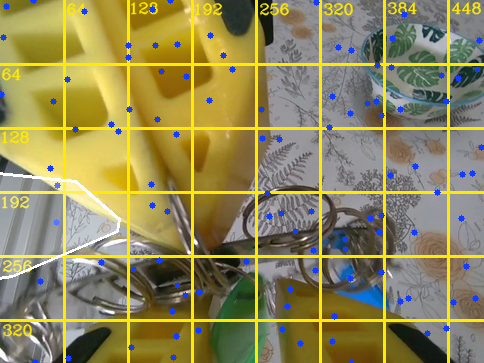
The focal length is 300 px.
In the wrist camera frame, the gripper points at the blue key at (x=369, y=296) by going down.
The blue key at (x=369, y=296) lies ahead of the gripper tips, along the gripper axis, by 0.090 m.
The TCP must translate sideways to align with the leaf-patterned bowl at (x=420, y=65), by 0.199 m to the right.
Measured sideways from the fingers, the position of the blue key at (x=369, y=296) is 0.092 m to the right.
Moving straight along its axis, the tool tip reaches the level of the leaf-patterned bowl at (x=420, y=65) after 0.282 m.
